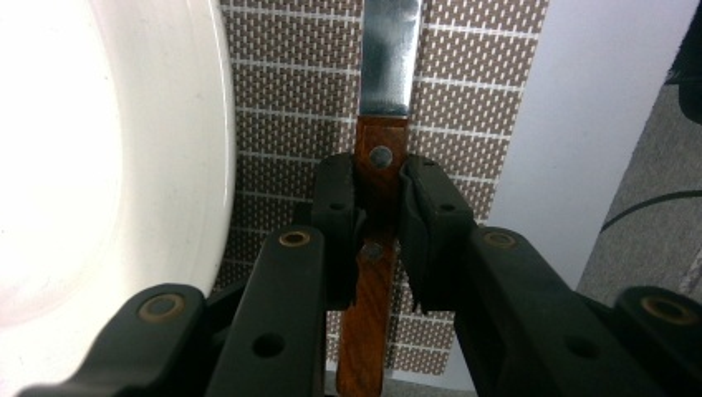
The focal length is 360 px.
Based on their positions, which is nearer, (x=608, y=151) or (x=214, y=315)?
(x=214, y=315)

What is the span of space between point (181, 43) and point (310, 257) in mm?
48

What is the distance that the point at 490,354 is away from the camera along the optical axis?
0.07 meters

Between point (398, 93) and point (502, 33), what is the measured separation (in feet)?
0.09

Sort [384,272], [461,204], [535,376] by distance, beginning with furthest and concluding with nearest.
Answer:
[384,272], [461,204], [535,376]

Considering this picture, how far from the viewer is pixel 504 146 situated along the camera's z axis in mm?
97

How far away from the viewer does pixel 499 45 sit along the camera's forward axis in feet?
0.29

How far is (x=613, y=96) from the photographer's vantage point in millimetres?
90

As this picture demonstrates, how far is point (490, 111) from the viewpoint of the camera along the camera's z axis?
94mm

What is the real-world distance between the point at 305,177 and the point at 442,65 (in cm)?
4.9

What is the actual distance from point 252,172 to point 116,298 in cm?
5.3

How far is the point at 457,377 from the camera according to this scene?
0.13m

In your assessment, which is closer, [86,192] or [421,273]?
[421,273]

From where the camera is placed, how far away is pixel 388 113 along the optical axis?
8.7 centimetres

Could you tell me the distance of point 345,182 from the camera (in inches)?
3.31

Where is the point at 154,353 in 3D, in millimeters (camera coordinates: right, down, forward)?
(-28, 22, 51)

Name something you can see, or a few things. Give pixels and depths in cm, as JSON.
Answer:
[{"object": "striped placemat", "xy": [489, 100], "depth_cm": 9.3}, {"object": "white plate", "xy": [98, 166], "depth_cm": 10.5}, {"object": "wooden handle", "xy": [370, 290], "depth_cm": 10.0}]

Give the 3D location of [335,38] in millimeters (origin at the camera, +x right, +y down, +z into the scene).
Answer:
(-4, -40, 91)
